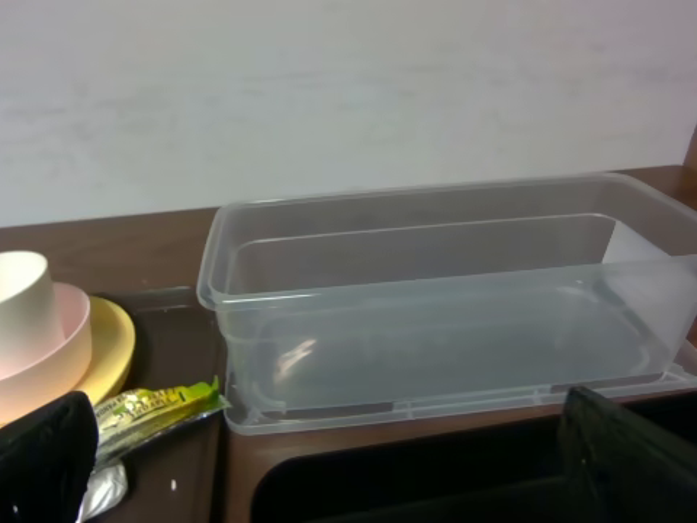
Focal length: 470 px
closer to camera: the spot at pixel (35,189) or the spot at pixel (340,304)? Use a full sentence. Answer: Comparing how far the spot at pixel (35,189) and the spot at pixel (340,304) are from the camera, the nearer is the spot at pixel (340,304).
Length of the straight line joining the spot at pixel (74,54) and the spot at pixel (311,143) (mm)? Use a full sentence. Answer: A straight line from the spot at pixel (74,54) to the spot at pixel (311,143) would be 283 millimetres long.
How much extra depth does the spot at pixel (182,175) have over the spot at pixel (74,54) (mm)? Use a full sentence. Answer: Along the optical axis, the spot at pixel (182,175) lies beyond the spot at pixel (74,54) by 83 millimetres.
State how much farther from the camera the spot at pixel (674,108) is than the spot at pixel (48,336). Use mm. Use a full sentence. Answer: The depth of the spot at pixel (674,108) exceeds that of the spot at pixel (48,336) by 332 millimetres.
